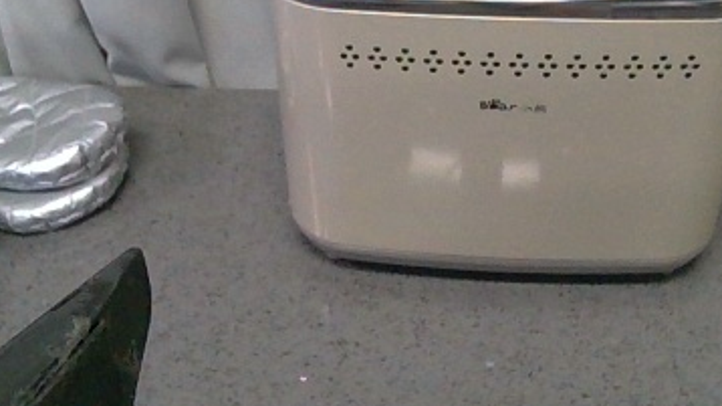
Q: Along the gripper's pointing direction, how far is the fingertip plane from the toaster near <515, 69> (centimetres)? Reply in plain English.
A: The remaining forward travel before the fingers are even with the toaster near <515, 69> is 26.1 centimetres.
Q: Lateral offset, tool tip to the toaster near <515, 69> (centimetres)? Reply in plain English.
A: To line the gripper up with the toaster near <515, 69>, it needs to move 4.7 centimetres right.
